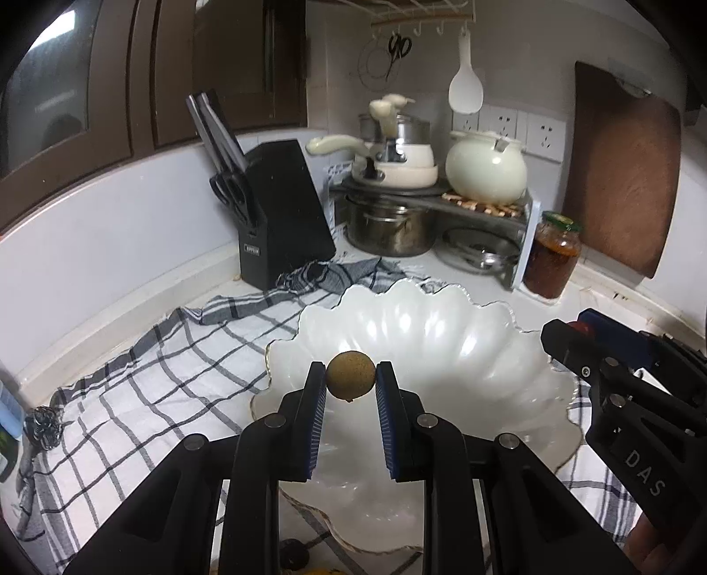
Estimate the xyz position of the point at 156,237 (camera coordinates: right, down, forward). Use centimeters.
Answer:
(-30.6, -10.0, 34.1)

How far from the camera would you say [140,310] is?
1.112 feet

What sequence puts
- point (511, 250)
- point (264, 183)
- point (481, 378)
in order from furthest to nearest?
point (511, 250), point (264, 183), point (481, 378)

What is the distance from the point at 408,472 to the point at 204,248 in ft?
1.54

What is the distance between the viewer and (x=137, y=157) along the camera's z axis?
30.1 cm

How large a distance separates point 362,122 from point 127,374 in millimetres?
579

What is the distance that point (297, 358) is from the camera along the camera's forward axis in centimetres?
25.3

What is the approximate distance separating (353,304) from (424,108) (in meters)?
0.52

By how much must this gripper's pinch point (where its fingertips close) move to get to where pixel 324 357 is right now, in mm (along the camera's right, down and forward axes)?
(-27, 24, 146)

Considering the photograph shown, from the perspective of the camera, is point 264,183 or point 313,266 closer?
point 264,183

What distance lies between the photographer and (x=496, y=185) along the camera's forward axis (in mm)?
384

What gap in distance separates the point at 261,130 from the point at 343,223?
278 mm

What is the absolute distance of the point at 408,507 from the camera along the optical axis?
16.3cm

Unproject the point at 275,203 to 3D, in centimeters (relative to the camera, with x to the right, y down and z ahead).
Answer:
(-10.8, -14.1, 36.7)

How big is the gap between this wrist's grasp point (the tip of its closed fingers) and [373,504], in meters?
0.13

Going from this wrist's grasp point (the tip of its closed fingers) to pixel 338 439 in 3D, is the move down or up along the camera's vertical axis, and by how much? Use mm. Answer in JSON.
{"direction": "down", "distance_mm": 90}

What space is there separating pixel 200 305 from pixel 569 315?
25.15 inches

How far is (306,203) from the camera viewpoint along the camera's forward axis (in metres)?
0.41

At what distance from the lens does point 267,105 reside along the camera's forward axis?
17.71 inches

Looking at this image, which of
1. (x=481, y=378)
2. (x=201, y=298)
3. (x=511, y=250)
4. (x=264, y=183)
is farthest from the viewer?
(x=511, y=250)

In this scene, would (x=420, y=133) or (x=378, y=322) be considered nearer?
(x=378, y=322)

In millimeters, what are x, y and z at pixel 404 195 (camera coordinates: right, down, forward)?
(96, -187, 455)

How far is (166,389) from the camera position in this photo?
26.4 centimetres

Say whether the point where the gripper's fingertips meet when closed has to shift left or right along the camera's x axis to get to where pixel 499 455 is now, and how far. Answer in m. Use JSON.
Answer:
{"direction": "right", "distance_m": 0.041}

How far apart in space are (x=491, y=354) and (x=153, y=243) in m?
0.50

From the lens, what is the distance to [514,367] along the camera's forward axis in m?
0.25

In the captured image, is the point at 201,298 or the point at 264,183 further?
the point at 201,298
